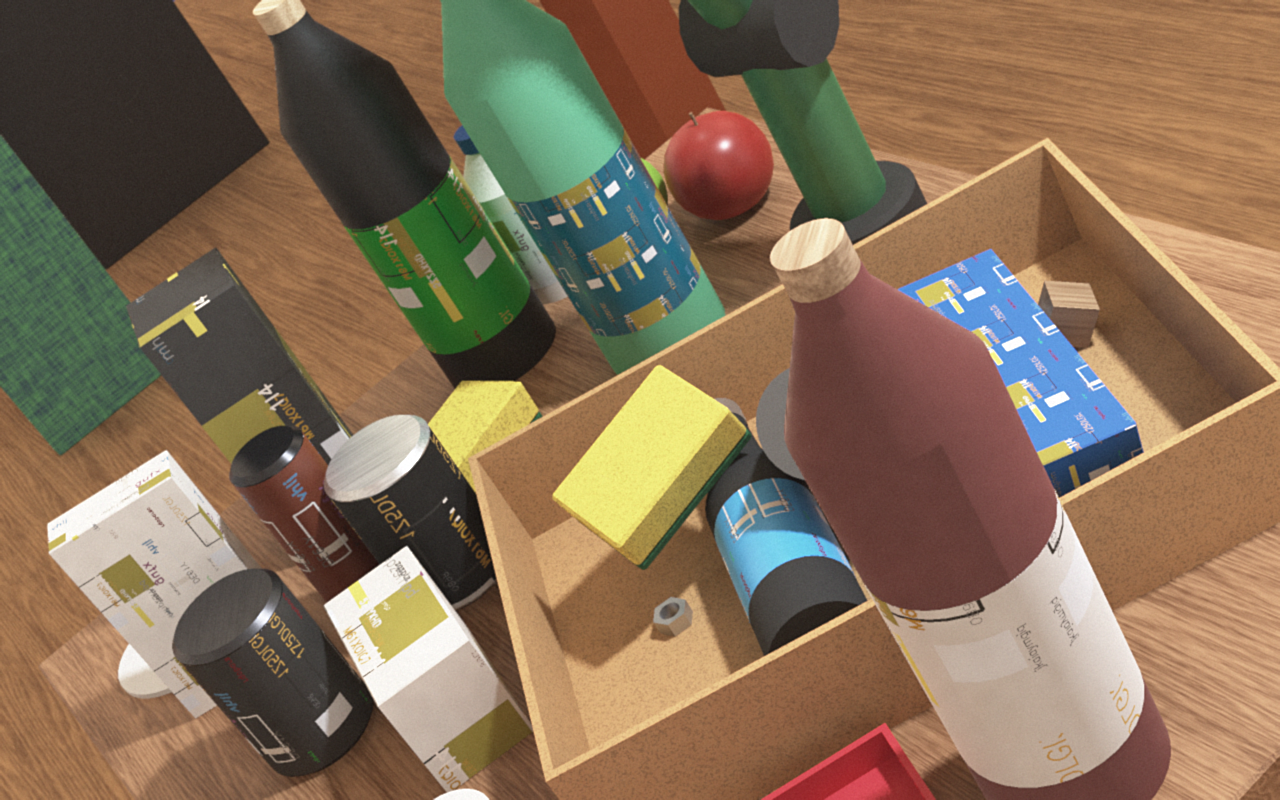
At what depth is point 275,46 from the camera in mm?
1253

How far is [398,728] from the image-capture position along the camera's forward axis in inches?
40.78

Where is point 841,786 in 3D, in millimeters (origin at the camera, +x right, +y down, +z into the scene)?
(98, 188, 930)

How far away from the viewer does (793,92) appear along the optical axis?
1.204m

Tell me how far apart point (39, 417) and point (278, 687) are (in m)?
2.583

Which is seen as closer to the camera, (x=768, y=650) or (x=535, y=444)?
(x=768, y=650)

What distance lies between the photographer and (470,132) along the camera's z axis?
1.201 meters

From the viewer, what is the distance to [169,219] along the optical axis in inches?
165.39

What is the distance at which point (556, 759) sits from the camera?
0.944m

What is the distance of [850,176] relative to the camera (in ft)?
4.073

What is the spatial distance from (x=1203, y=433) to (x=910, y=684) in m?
0.185

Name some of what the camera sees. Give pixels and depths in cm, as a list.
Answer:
- sponge (652,466): 105.1 cm
- can (300,508): 117.2 cm

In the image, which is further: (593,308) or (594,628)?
(593,308)

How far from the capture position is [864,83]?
321.1cm

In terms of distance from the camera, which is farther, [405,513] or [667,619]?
[405,513]

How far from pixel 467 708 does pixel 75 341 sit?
8.700 ft

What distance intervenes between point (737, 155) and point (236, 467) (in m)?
0.423

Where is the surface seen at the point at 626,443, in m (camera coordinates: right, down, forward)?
(-0.008, 0.024, 1.068)
